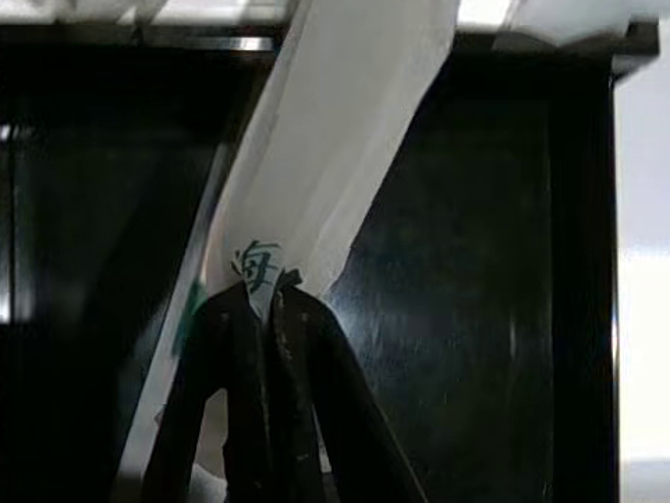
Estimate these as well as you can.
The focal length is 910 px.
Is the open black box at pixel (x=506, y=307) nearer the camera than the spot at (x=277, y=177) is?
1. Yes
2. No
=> 2.
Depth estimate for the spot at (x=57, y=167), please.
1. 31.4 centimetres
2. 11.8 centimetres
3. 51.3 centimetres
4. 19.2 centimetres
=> 1.
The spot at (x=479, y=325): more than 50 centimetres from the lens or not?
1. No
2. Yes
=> 1.
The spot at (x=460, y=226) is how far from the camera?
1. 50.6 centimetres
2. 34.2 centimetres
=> 2.
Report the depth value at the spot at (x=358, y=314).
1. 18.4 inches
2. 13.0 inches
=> 2.
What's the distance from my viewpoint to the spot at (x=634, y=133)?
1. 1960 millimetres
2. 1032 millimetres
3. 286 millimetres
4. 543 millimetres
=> 4.
